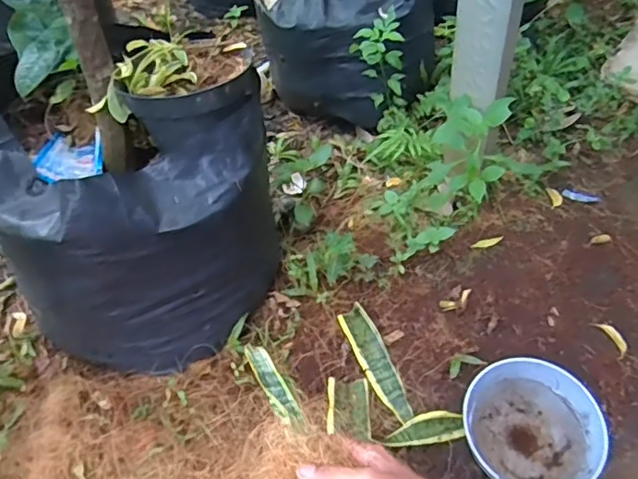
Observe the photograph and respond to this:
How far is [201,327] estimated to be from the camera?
706 mm

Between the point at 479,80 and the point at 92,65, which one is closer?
the point at 92,65

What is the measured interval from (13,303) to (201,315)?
340 millimetres

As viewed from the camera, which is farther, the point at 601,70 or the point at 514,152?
the point at 601,70

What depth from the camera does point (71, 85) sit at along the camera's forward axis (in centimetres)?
69.5

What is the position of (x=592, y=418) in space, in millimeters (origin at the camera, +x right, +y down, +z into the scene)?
(303, 198, 604)

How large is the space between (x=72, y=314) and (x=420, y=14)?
75.7 cm

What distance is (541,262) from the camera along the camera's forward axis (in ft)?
2.689

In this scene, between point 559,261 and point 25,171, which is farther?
point 559,261

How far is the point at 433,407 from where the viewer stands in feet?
2.226

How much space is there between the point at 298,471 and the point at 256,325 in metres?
0.381

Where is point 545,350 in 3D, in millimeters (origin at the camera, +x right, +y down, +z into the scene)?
(300, 146, 722)

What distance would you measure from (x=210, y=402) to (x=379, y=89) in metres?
0.581

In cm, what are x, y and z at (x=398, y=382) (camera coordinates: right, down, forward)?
(10.1, 18.1, 69.8)

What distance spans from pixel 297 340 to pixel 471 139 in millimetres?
372

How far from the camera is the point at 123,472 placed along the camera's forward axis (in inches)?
25.20

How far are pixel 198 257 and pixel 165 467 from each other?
24.4 centimetres

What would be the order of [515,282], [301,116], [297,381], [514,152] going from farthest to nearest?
[301,116]
[514,152]
[515,282]
[297,381]

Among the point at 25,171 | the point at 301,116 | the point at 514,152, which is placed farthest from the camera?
the point at 301,116

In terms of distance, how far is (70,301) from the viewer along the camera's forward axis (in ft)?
2.033

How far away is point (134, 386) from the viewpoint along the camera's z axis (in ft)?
2.376

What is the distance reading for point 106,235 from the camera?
0.543 m

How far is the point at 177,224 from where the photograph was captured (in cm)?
56.8
